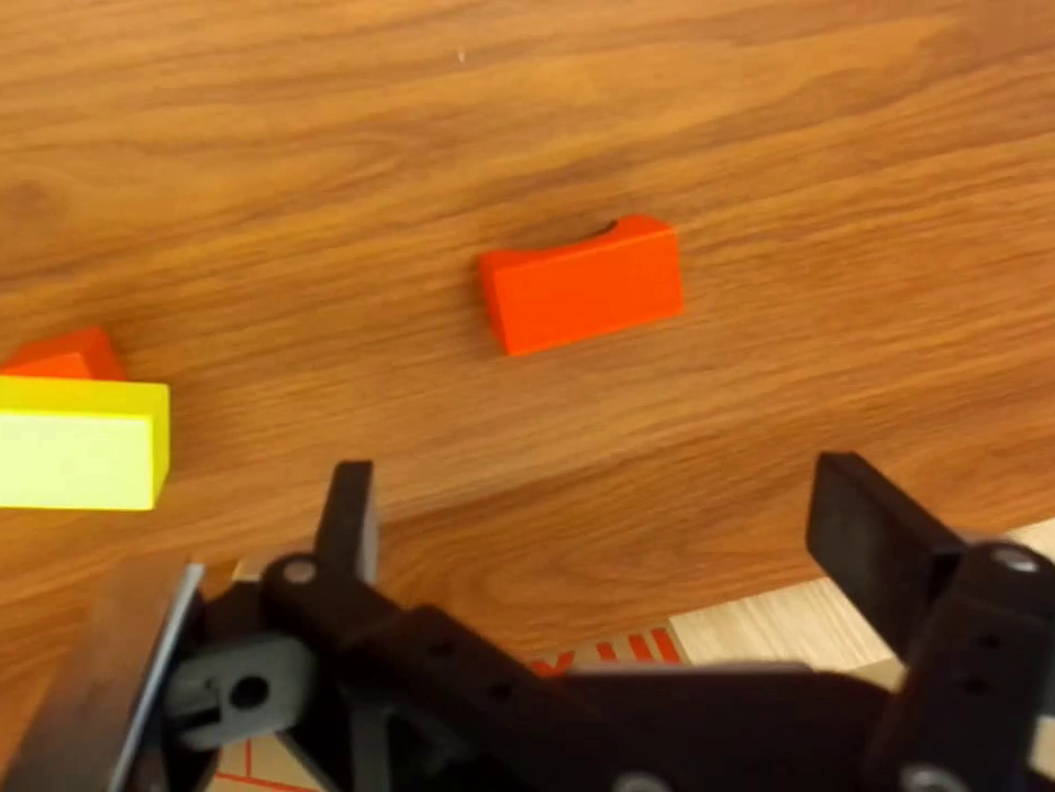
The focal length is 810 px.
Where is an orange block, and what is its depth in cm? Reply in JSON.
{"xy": [570, 293], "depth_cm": 25.0}
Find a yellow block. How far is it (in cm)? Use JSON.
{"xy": [28, 441], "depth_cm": 21.4}
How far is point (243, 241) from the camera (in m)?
0.262
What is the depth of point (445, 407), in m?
0.294
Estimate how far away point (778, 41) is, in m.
0.261
